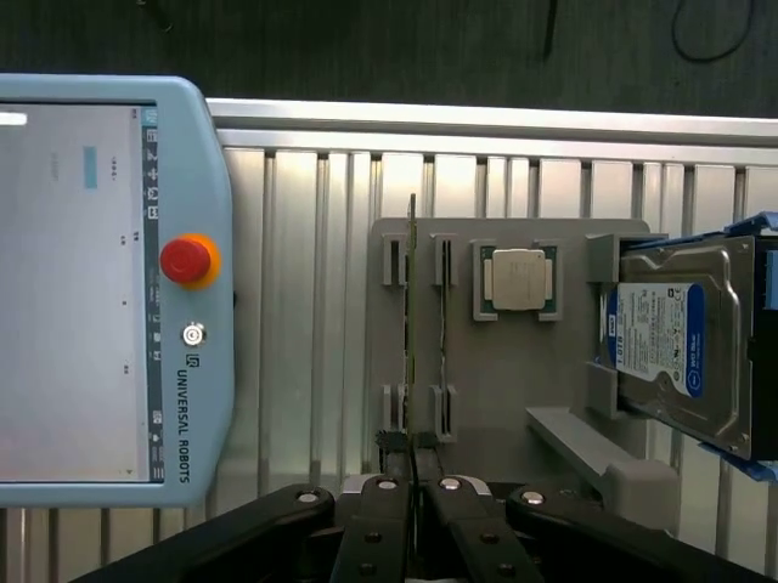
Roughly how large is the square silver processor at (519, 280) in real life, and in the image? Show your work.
Actual span ~ 4.3 cm
Opposite edges: (519, 249), (519, 310)
Span in the image = 310 - 249 = 61 px
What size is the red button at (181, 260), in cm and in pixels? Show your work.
Actual span ~ 3.0 cm
Opposite edges: (161, 260), (210, 260)
Span in the image = 210 - 161 = 49 px
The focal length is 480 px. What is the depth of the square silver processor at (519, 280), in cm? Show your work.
Depth = focal length * actual span / span in the image = 480 * 4.3 / 61 = 33.8 cm
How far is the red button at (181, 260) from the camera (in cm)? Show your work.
Depth = focal length * actual span / span in the image = 480 * 3.0 / 49 = 29.4 cm
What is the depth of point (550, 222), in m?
0.356
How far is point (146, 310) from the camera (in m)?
0.327
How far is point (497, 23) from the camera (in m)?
1.205
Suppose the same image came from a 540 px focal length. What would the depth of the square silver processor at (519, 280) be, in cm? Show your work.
Depth = focal length * actual span / span in the image = 540 * 4.3 / 61 = 38.1 cm
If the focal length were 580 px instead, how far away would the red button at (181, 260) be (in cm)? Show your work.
Depth = focal length * actual span / span in the image = 580 * 3.0 / 49 = 35.5 cm
